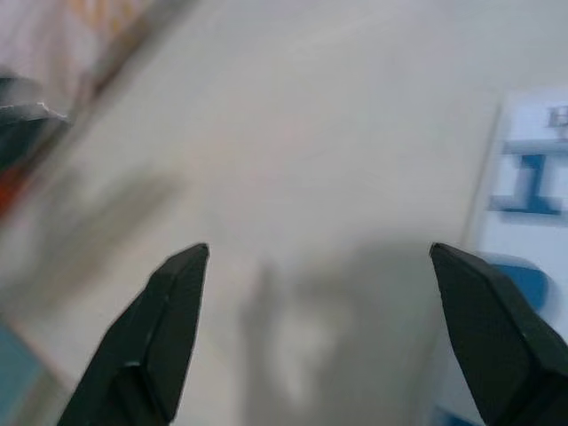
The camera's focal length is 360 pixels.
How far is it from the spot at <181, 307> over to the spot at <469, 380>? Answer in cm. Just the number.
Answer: 6.8
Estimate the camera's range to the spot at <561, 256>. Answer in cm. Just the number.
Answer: 11.8
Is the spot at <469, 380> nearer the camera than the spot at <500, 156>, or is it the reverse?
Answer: spot at <469, 380>
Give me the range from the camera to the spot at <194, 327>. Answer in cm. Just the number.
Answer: 9.2
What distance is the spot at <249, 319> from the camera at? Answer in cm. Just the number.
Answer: 16.0
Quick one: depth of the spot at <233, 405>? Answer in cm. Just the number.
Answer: 14.3
